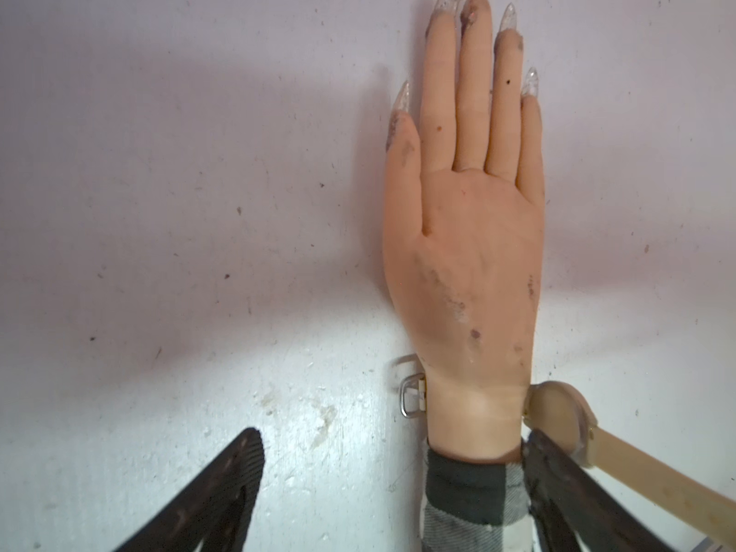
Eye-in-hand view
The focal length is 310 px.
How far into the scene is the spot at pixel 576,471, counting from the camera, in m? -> 0.072
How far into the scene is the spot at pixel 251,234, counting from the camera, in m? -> 0.129
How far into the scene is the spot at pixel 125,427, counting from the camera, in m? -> 0.119
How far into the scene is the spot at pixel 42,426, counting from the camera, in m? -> 0.110
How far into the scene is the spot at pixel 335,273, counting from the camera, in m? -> 0.143
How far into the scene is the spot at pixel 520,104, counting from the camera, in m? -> 0.156
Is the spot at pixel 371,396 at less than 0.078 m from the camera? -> nope
